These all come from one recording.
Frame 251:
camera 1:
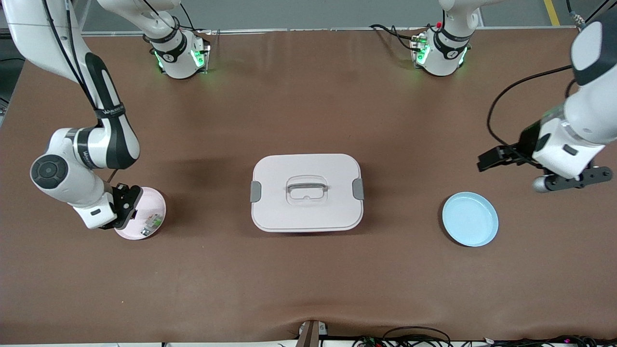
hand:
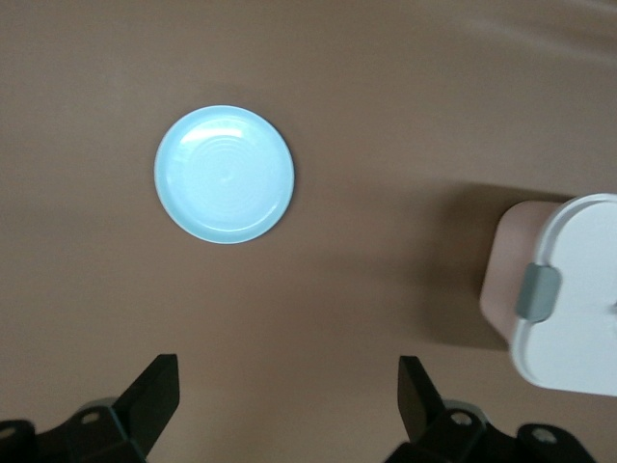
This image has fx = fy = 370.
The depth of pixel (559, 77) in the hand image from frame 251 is 0.520 m.
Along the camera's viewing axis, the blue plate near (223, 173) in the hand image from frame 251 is 0.515 m out.
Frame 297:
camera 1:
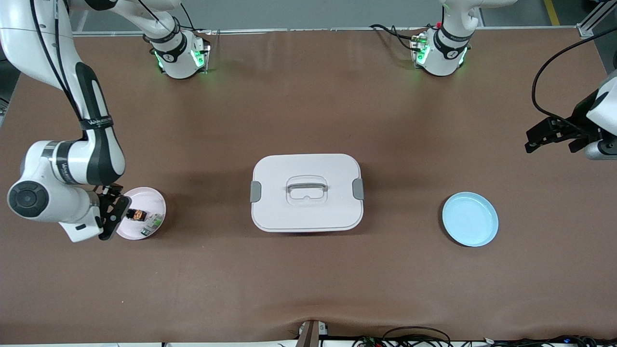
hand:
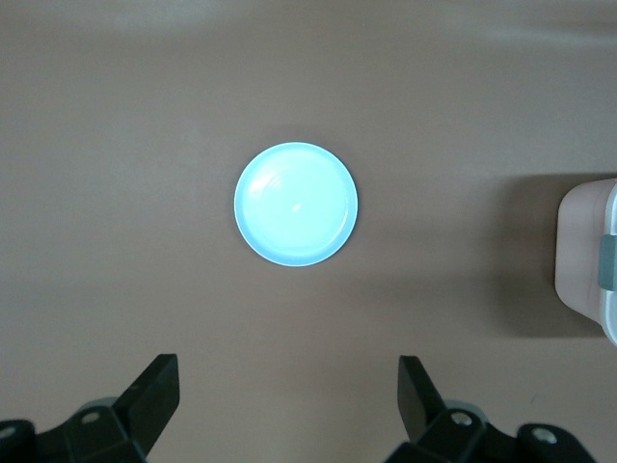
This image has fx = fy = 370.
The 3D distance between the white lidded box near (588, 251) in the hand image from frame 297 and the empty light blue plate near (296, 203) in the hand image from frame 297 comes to 0.401 m.
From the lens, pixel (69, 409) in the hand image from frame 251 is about 0.584 m away.
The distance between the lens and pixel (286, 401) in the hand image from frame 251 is 0.601 m.
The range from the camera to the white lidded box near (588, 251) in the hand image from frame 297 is 0.484 m.
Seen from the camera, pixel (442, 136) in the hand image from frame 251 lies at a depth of 0.528 m.
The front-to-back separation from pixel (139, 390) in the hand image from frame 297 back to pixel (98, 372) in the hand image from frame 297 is 0.487 m.
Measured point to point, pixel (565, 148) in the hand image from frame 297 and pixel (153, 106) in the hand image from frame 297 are 0.632 m apart.
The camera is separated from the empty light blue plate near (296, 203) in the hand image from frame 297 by 0.571 m.
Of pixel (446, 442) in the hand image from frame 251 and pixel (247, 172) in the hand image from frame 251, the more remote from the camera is pixel (247, 172) in the hand image from frame 251.
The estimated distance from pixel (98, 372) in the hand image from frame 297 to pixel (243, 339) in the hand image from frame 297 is 0.247 m.
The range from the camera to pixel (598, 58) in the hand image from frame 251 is 0.517 m.
